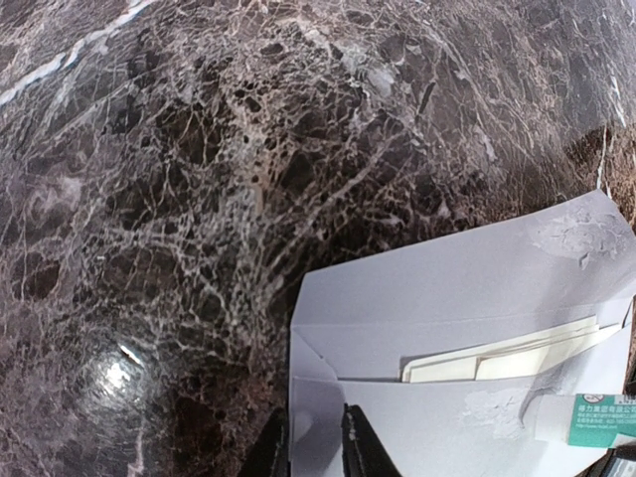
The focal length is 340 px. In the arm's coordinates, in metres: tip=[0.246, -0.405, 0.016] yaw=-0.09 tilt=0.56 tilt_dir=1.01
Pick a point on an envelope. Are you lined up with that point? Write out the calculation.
Envelope: at (553, 267)
Spot straight below the gripper: (314, 415)
Error right in the image: about 0.110 m
Error up in the image: about 0.043 m
Image right, in the arm's axes = (cos(yaw), sin(yaw)) = (cos(-0.09), sin(-0.09)) = (0.996, -0.090)
Image up, in the arm's axes = (-sin(yaw), cos(yaw)) = (0.090, 0.996)
Move = error right * image right + error up * image up = 0.110 * (0.996, -0.090) + 0.043 * (0.090, 0.996) = (0.113, 0.033) m
Target = tip + move = (0.246, -0.405) + (0.113, 0.033) = (0.359, -0.372) m
Distance to move = sqrt(0.113^2 + 0.033^2) = 0.118 m
Lined up (within 0.02 m)? 0.118 >= 0.02, so no
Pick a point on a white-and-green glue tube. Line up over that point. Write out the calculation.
White-and-green glue tube: at (581, 419)
Spot straight below the gripper: (314, 415)
Error right in the image: about 0.103 m
Error up in the image: about -0.019 m
Image right, in the arm's axes = (cos(yaw), sin(yaw)) = (cos(-0.09), sin(-0.09)) = (0.996, -0.090)
Image up, in the arm's axes = (-sin(yaw), cos(yaw)) = (0.090, 0.996)
Move = error right * image right + error up * image up = 0.103 * (0.996, -0.090) + (-0.019) * (0.090, 0.996) = (0.101, -0.028) m
Target = tip + move = (0.246, -0.405) + (0.101, -0.028) = (0.347, -0.433) m
Distance to move = sqrt(0.101^2 + (-0.028)^2) = 0.105 m
Already lined up (within 0.02 m)? 0.105 >= 0.02, so no
